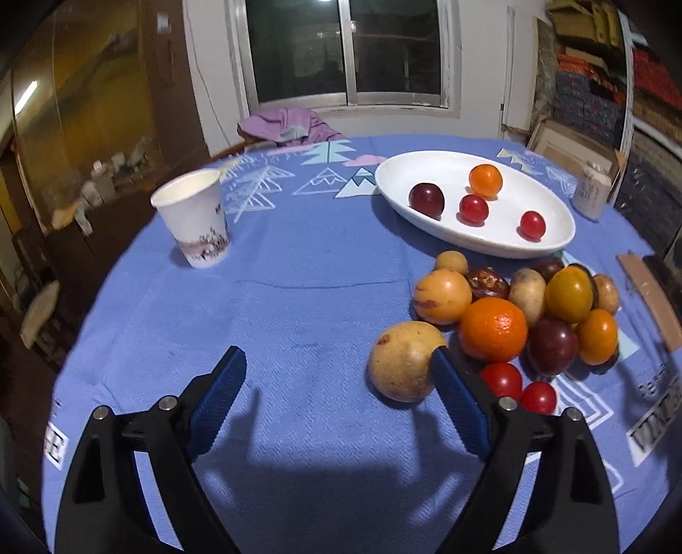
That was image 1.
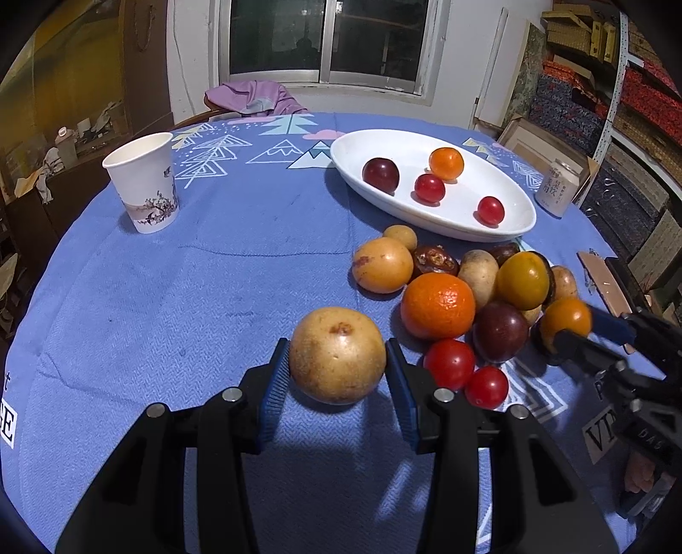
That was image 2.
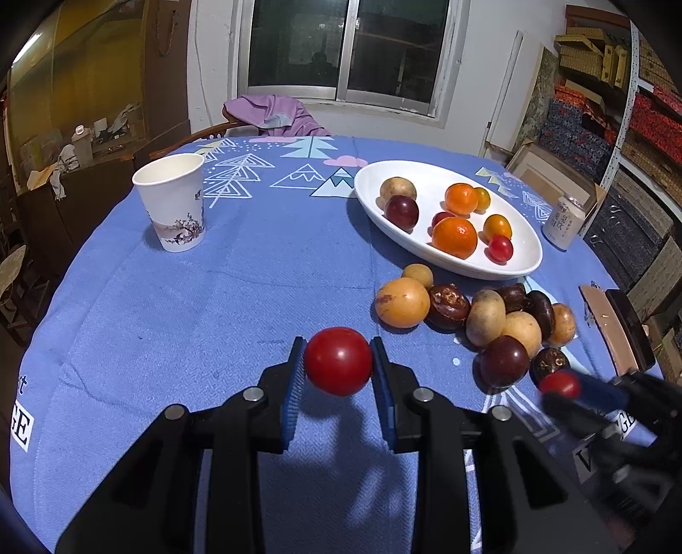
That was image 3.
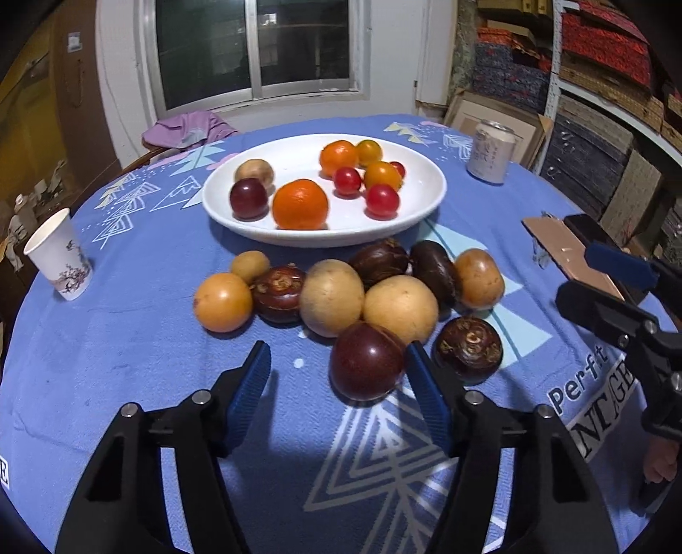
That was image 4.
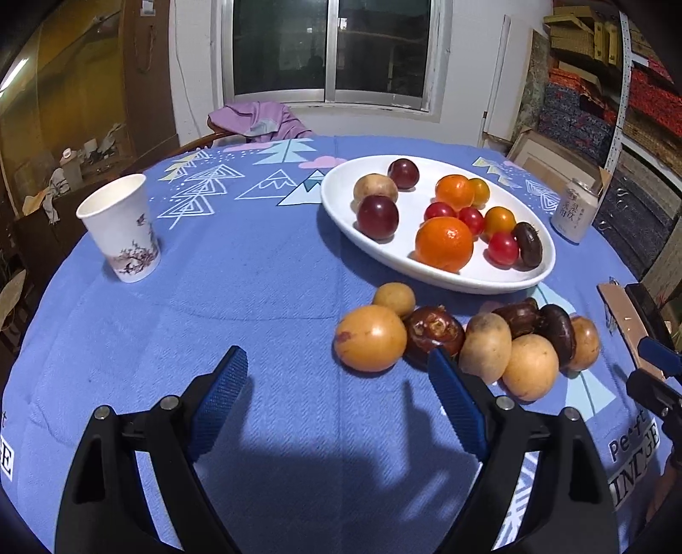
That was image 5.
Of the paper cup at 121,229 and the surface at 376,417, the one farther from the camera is the paper cup at 121,229.
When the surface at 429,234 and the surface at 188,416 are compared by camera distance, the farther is the surface at 429,234.
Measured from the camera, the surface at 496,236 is 20.6 cm away.
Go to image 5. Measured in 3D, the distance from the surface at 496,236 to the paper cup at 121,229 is 32.3 cm.
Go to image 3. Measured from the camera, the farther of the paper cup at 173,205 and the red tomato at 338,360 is the paper cup.
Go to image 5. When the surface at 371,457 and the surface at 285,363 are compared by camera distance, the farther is the surface at 285,363.
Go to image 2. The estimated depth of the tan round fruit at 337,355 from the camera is 9.8 cm.
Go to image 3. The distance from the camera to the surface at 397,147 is 51.3 cm.
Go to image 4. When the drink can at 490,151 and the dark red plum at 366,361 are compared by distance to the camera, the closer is the dark red plum.
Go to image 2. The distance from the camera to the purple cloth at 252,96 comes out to 81.0 cm.
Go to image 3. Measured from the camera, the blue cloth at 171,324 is 17.1 cm away.
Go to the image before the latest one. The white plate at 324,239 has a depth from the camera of 17.4 cm.
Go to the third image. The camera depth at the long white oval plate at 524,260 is 25.6 cm.
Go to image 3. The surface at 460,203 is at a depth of 30.6 cm.
